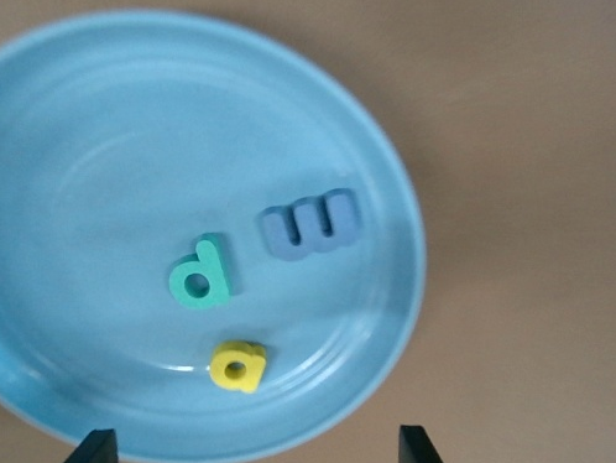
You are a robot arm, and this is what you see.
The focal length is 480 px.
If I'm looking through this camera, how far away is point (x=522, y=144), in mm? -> Around 200 millimeters.
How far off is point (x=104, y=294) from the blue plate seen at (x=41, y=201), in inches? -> Straight line: 1.9 inches.
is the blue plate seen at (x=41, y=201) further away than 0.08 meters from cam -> Yep.
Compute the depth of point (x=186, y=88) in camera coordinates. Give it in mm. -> 175 millimeters, roughly.
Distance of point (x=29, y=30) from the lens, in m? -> Roughly 0.169 meters.
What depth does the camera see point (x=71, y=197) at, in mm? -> It's 190 millimeters away.
